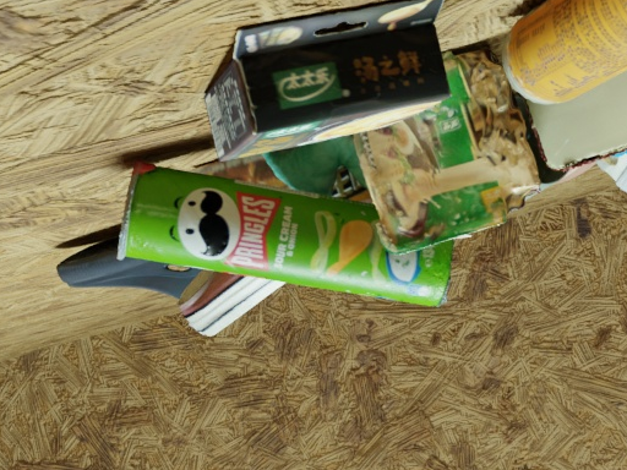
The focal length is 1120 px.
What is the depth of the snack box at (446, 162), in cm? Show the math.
Edge pixels: (448, 56), (496, 226)
Physical span parallel to the image plane ≈ 12.2 cm
Span in pixels = √((496 − 448)² + (226 − 56)²) = 177 px
Distance = focal length × physical span / span in pixels = 1120 × 12.2 / 177 = 77.2 cm
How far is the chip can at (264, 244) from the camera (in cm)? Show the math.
Edge pixels: (124, 210), (451, 261)
Physical span parallel to the image plane ≈ 23.9 cm
Span in pixels = √((451 − 124)² + (261 − 210)²) = 331 px
Distance = focal length × physical span / span in pixels = 1120 × 23.9 / 331 = 80.9 cm
